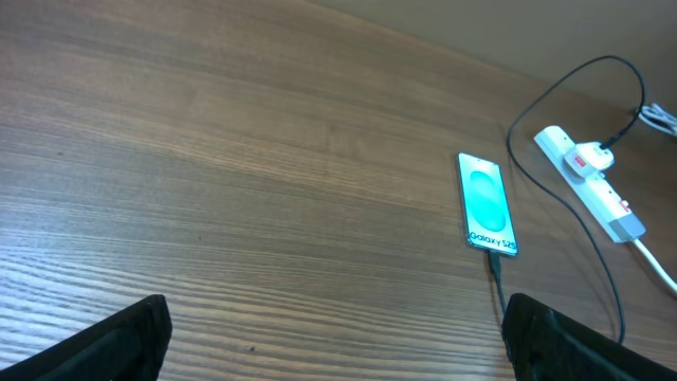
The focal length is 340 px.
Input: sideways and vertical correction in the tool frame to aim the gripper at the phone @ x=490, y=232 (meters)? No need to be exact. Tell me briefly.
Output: It's 0.18 meters right and 0.16 meters down.
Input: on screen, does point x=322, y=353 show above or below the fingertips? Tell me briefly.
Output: Point x=322, y=353 appears below the fingertips in the camera image.
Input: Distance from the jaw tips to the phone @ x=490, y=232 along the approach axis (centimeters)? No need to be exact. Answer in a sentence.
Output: The forward offset of the phone @ x=490, y=232 from the gripper's fingertips along the tool axis is 29 centimeters.
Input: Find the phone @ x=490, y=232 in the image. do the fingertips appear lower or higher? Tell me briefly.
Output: The fingertips are lower in the image.
